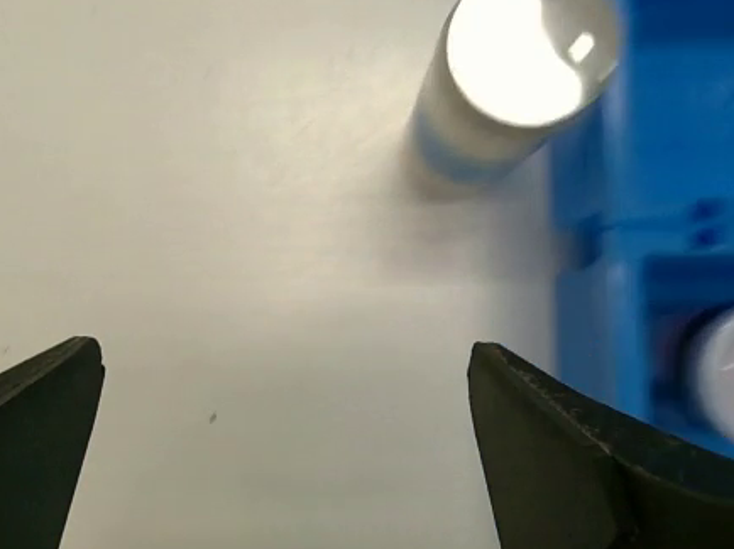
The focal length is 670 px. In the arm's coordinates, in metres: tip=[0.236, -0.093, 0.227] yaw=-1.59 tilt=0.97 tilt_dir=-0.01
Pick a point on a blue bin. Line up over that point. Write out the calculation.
Blue bin: at (707, 181)
Spot straight below the gripper: (302, 345)
Offset right in the picture ≈ 0.219 m
Offset up in the picture ≈ 0.089 m
Picture right, in the arm's axes = (cos(yaw), sin(yaw)) = (cos(-1.59), sin(-1.59)) = (-0.019, -1.000)
Picture up, in the arm's axes = (-sin(yaw), cos(yaw)) = (1.000, -0.019)
Move = offset right · picture right + offset up · picture up = 0.219 · (-0.019, -1.000) + 0.089 · (1.000, -0.019) = (0.085, -0.221) m
Goal = tip + move = (0.236, -0.093) + (0.085, -0.221) = (0.321, -0.314) m
Length of the move = √(0.085² + (-0.221)²) = 0.237 m
Already lined up (within 0.02 m)? 0.237 ≥ 0.02, so no
